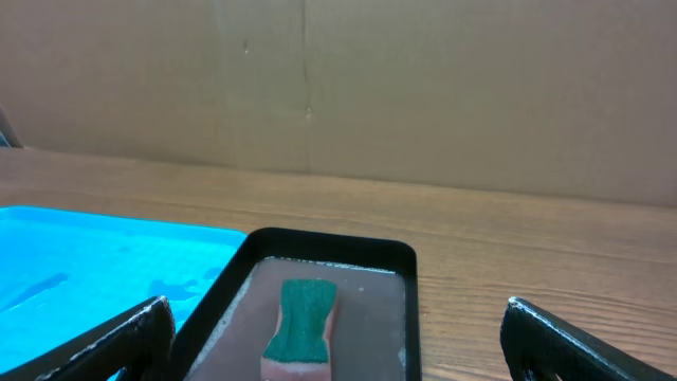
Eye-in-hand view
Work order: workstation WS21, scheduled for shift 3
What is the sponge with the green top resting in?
A black tray

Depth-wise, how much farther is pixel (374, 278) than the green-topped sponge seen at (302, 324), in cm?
9.0 cm

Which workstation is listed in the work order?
The work order lists workstation WS21.

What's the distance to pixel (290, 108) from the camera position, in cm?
60.3 cm

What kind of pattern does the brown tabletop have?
The tabletop has a wood grain pattern.

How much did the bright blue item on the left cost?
Can't tell from the photo

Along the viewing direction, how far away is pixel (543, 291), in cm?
36.6 cm

